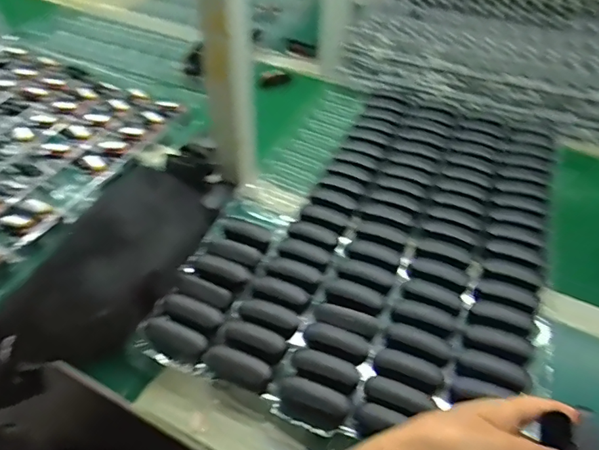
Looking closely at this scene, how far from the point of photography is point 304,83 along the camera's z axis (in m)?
0.884

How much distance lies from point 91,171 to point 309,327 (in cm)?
39.9

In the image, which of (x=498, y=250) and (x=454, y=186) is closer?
(x=498, y=250)

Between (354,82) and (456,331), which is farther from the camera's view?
(354,82)

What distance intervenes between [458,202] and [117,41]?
749 millimetres

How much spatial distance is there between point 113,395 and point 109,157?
0.349 meters

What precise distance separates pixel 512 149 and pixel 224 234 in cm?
45.1

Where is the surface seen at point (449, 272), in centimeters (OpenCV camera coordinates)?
(16.8, 5.3, 54.4)

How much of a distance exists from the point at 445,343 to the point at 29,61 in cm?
87.3

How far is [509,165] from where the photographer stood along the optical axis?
696 millimetres

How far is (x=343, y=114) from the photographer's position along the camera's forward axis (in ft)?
2.622

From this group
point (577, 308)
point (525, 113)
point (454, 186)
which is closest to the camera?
point (577, 308)

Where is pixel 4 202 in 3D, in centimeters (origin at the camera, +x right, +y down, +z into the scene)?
(-39.3, -3.0, 62.7)

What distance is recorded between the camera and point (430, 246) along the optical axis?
22.66 inches

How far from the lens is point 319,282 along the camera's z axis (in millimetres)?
537

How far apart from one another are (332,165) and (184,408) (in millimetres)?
376

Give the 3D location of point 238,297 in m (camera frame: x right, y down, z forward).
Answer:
(-0.066, 0.077, 0.513)

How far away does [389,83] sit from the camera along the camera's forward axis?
0.827 meters

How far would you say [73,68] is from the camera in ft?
2.859

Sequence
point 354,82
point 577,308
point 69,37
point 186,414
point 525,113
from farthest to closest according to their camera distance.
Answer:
point 69,37 > point 354,82 > point 525,113 > point 577,308 > point 186,414

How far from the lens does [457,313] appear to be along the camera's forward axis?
50.9 centimetres

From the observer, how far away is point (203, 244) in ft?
1.872

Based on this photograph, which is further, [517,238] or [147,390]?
[517,238]
